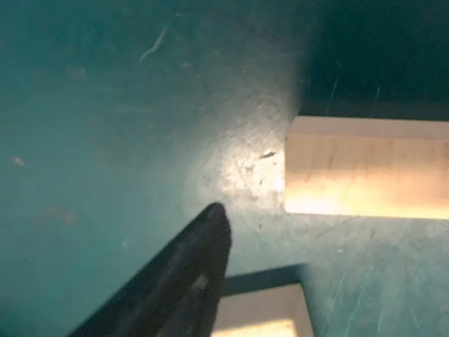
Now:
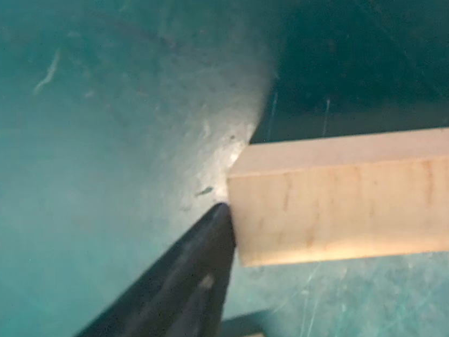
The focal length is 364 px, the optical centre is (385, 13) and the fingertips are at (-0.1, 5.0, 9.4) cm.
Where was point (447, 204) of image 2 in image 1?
out of view
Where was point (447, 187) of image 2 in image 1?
out of view
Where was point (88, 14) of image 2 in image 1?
[194, 0]
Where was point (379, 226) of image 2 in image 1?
[402, 192]
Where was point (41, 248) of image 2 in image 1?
[124, 190]
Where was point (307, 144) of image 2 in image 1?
[352, 120]
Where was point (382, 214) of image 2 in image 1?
[406, 182]
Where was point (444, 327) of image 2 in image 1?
out of view
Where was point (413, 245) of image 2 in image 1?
[428, 212]
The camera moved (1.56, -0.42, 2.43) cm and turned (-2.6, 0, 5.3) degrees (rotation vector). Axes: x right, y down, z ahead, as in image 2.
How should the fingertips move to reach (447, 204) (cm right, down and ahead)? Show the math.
Match in image 1: out of view, so can't triangulate
Estimated depth ≈ 8.6 cm
Right of the camera ≈ 1.5 cm
Down from the camera ≈ 4.2 cm
Offset = (right, down, depth) - fingertips = (1.5, 4.2, 8.6) - (-0.1, 5.0, 9.4) = (1.6, -0.8, -0.8) cm
Is that point where the fingertips would close? maybe
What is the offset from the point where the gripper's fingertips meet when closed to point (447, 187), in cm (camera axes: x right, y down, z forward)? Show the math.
Match in image 1: out of view, so can't triangulate
Estimated depth ≈ 8.5 cm
Right of the camera ≈ 1.5 cm
Down from the camera ≈ 3.8 cm
Offset = (right, down, depth) - fingertips = (1.5, 3.8, 8.5) - (-0.1, 5.0, 9.4) = (1.6, -1.2, -0.9) cm
Is that point where the fingertips would close? maybe
